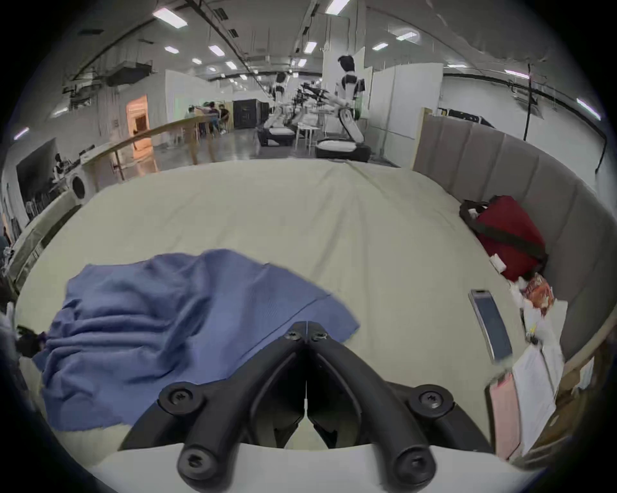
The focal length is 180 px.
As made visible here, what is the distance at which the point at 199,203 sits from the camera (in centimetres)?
42.1

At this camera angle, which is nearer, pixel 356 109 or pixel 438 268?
pixel 438 268

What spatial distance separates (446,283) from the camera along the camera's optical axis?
0.839ft

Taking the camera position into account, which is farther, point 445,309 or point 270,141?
point 270,141

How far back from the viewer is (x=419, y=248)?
324mm

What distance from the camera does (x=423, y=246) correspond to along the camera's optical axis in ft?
1.083

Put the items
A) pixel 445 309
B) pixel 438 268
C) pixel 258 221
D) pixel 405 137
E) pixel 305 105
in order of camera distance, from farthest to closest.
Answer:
pixel 305 105 > pixel 405 137 > pixel 258 221 > pixel 438 268 > pixel 445 309

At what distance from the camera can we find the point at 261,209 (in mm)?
402

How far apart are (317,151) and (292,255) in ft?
7.132

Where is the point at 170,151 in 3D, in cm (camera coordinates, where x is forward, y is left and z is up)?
(407.4, 428.5, 293.4)

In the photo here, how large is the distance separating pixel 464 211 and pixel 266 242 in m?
0.589

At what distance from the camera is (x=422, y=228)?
38.2 cm

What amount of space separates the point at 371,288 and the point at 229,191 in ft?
1.466

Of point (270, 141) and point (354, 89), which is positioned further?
point (270, 141)

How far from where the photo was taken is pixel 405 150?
220.2cm

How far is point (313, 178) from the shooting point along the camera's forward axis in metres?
0.576

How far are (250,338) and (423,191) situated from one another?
27.97 inches

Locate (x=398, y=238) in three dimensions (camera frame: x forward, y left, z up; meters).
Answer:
(0.344, -0.184, 0.016)

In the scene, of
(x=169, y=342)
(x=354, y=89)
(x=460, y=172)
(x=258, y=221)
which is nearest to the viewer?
(x=169, y=342)

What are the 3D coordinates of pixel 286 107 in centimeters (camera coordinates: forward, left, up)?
(272.6, 40.9, 258.9)

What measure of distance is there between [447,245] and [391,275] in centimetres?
20.7

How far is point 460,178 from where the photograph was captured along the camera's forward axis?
0.513m

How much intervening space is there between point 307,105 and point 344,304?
4.686m
